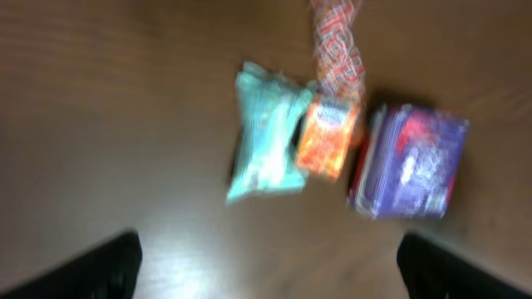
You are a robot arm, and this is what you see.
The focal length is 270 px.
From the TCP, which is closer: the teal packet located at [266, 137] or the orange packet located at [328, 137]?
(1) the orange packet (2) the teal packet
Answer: (2) the teal packet
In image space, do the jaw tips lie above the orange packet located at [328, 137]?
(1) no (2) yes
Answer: (1) no
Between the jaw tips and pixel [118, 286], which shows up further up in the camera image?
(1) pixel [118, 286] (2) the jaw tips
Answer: (2) the jaw tips
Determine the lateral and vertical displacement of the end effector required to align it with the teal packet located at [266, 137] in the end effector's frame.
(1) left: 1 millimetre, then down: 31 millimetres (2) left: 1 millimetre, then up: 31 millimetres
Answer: (1) left: 1 millimetre, then down: 31 millimetres
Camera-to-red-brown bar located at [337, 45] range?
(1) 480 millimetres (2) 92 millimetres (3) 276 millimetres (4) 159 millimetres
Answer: (3) 276 millimetres
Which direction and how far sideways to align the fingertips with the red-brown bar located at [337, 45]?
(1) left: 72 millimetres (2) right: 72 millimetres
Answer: (2) right: 72 millimetres
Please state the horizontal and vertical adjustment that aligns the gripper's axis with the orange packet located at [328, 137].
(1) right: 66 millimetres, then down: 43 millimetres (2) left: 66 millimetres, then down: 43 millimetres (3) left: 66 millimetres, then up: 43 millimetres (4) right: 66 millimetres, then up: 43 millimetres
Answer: (1) right: 66 millimetres, then down: 43 millimetres
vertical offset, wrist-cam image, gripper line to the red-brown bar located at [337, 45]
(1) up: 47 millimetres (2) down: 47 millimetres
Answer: (1) up: 47 millimetres
